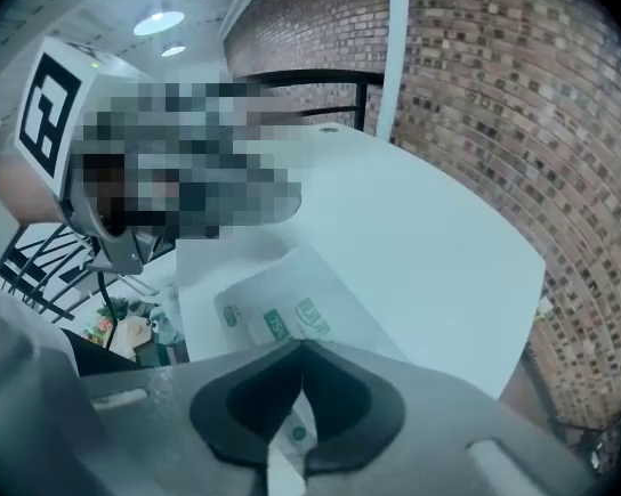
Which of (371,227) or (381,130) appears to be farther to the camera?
(381,130)

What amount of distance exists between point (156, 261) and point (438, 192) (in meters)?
1.376

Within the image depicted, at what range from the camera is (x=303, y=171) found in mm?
374

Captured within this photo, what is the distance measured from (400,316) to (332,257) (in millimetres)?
112

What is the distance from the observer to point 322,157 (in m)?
0.414

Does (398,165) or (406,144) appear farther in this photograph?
(406,144)

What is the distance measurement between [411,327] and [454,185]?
381 mm

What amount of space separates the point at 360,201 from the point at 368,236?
0.084 metres

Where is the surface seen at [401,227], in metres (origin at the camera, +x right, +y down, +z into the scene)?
(0.147, -0.034, 0.266)

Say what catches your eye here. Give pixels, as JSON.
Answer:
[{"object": "wet wipes pack", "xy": [298, 302]}]

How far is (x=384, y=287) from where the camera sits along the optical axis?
205mm

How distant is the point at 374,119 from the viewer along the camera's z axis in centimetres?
110.7

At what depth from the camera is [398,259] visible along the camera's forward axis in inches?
9.06

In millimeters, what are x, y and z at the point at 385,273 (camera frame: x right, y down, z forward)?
(98, 32, 217)

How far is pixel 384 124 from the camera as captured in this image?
92.7cm

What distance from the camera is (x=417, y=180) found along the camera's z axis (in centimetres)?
35.0

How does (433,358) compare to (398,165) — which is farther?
(398,165)

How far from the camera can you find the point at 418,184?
34.1cm
